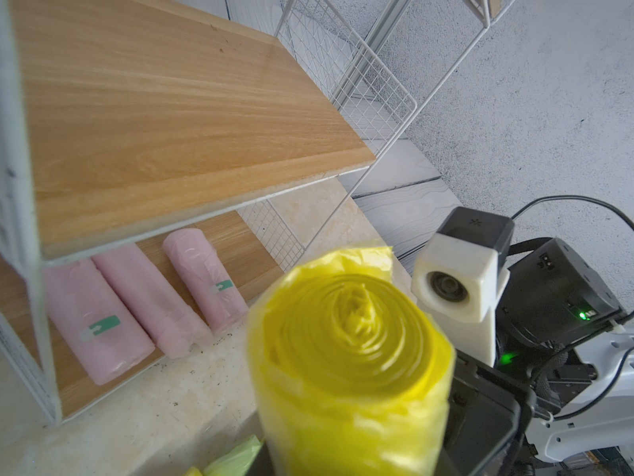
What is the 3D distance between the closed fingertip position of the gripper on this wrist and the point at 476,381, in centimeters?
9.2

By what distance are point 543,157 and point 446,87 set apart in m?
0.254

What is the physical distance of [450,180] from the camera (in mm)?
642

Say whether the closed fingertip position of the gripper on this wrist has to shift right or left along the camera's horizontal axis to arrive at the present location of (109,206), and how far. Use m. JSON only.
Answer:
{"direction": "left", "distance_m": 0.096}

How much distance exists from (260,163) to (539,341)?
0.724ft

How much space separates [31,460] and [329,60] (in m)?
0.730

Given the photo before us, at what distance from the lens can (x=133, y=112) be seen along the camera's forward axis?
158mm

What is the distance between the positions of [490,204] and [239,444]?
2.288 ft

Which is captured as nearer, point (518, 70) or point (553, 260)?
point (553, 260)

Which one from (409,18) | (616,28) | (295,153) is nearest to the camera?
(295,153)

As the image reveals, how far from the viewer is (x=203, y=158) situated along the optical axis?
0.166 meters

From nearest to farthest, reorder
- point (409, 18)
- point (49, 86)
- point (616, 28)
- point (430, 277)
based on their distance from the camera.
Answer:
point (430, 277) → point (49, 86) → point (616, 28) → point (409, 18)

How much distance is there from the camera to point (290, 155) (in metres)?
0.219

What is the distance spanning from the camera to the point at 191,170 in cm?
15.7

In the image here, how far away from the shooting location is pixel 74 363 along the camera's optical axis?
0.868 ft

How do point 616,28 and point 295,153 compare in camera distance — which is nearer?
point 295,153

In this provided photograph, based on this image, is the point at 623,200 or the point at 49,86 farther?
the point at 623,200

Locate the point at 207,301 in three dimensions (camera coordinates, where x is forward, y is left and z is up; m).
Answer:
(0.329, 0.129, -0.072)

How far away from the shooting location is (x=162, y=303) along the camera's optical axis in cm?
29.1

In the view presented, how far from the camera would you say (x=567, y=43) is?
46.9 centimetres

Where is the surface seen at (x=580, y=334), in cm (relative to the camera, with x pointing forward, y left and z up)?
(14.8, -16.4, -5.6)

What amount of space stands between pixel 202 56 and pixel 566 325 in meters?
0.317

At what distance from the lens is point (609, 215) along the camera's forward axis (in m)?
0.483

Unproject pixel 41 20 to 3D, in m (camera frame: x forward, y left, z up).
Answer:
(0.161, 0.142, 0.105)

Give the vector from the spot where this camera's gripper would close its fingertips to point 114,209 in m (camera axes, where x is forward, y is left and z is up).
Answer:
(0.031, 0.094, 0.066)

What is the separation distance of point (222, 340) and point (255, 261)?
0.415 feet

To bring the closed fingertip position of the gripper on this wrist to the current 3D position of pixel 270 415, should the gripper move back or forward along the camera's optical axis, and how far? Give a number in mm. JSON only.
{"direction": "back", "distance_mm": 30}
